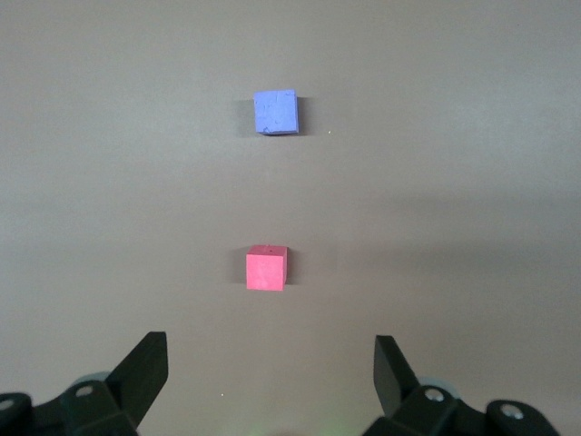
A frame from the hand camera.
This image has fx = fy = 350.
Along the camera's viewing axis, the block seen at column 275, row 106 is 519 mm out.
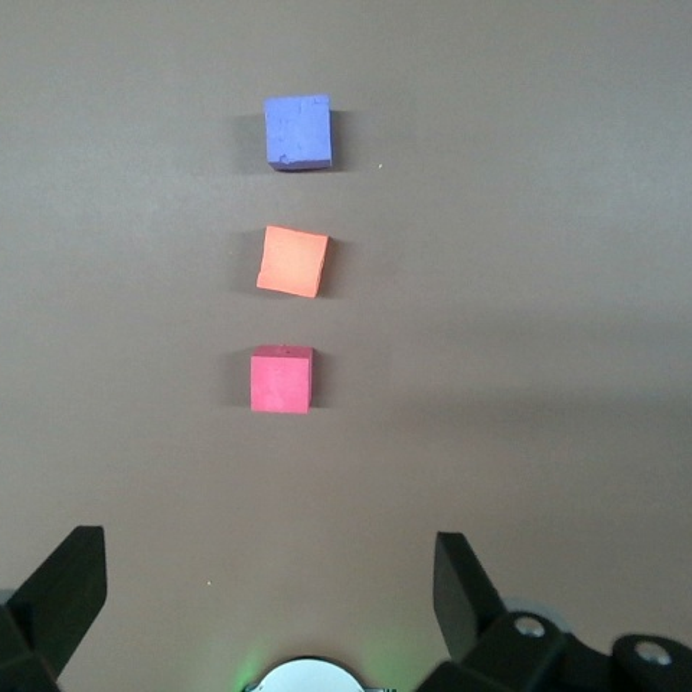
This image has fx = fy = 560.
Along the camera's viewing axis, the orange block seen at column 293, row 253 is 550 mm out.
